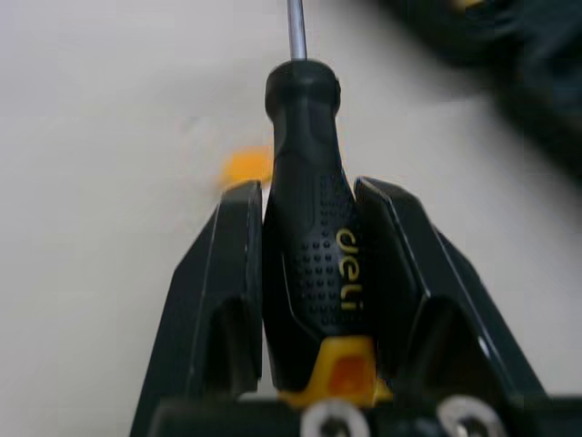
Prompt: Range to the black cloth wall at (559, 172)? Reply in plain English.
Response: I can't tell, because I don't see any black cloth wall.

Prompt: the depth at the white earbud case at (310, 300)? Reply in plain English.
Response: I don't see any white earbud case in this image.

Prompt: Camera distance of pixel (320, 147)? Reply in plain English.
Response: From where the picture was taken, pixel (320, 147) is about 0.085 m away.

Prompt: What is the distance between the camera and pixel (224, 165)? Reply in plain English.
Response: Relative to the camera, pixel (224, 165) sits at a depth of 0.159 m.

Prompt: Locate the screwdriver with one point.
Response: (305, 259)

